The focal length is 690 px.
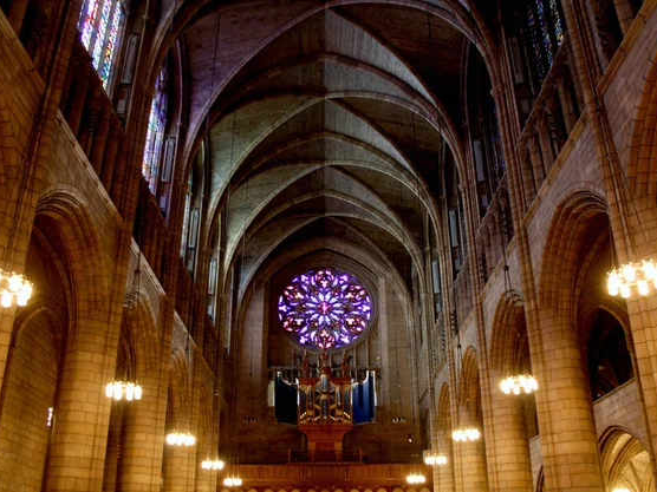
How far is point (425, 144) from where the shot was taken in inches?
1161

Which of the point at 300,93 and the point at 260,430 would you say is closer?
the point at 300,93

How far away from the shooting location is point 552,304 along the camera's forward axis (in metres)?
16.1

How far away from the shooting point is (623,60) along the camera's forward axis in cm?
1200

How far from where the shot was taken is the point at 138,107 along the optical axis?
60.3 feet

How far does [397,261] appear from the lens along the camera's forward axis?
39.1 m

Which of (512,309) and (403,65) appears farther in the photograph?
(403,65)

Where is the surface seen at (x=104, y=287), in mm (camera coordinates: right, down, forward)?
(-5017, 927, 15363)

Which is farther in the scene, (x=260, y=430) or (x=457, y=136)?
(x=260, y=430)

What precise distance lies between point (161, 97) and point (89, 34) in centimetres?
719

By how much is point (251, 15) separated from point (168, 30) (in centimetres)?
468

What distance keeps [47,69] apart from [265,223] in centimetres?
2418

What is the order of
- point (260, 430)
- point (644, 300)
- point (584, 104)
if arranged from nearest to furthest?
point (644, 300) < point (584, 104) < point (260, 430)

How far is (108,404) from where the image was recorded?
48.0ft

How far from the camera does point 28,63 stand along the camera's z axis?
37.9ft

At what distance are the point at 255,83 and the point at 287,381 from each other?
1768cm

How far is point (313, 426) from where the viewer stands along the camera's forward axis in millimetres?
34212

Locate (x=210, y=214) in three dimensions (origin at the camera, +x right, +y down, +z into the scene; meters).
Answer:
(-4.89, -1.33, 28.57)

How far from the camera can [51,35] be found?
12.5 meters

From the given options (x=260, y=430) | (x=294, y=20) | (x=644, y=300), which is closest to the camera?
(x=644, y=300)

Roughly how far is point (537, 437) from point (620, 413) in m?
5.62

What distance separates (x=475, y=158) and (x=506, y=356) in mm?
7151

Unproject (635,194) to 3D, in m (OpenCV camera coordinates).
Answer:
(5.13, -0.87, 11.58)
